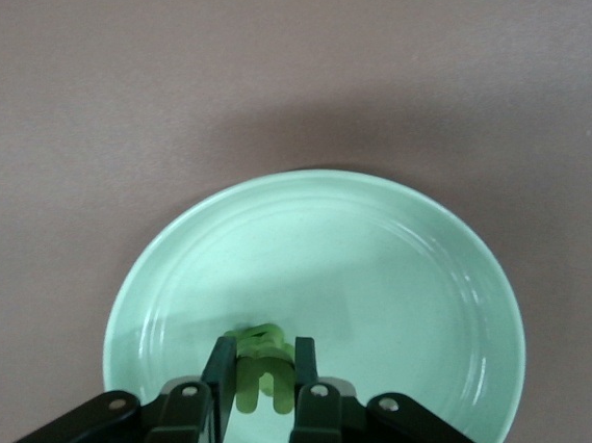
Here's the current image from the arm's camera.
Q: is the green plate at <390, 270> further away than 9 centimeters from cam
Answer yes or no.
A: Yes.
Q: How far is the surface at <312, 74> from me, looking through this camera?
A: Roughly 18.9 centimeters.
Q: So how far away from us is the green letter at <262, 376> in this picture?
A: About 15.9 centimeters.
